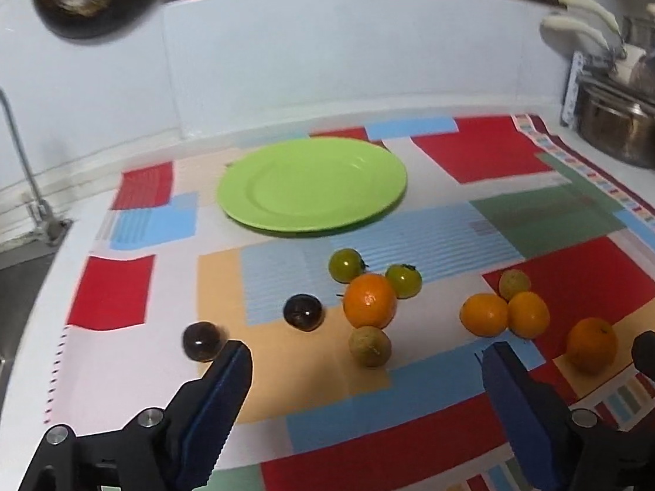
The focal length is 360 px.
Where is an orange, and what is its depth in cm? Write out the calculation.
Position in the image: (369, 301)
Edge pixels: (343, 299), (396, 302)
Size in the image = sqrt((396 - 343)^2 + (302 - 299)^2) = 53 px
Real size: about 3.7 cm
Distance from the camera = focal length * real size / size in the image = 360 * 3.7 / 53 = 25.1 cm
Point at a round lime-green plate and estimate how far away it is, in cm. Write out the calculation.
Position in the image: (300, 184)
Edge pixels: (217, 193), (406, 176)
Size in the image = sqrt((406 - 217)^2 + (193 - 176)^2) = 190 px
Real size: about 21.5 cm
Distance from the camera = focal length * real size / size in the image = 360 * 21.5 / 190 = 40.7 cm
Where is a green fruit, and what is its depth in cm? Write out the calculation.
Position in the image: (405, 277)
Edge pixels: (396, 264), (414, 295)
Size in the image = sqrt((414 - 396)^2 + (295 - 264)^2) = 36 px
Real size: about 2.8 cm
Distance from the camera = focal length * real size / size in the image = 360 * 2.8 / 36 = 28.0 cm
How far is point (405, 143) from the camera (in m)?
0.521
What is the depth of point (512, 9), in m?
0.483
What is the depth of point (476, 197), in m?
0.405
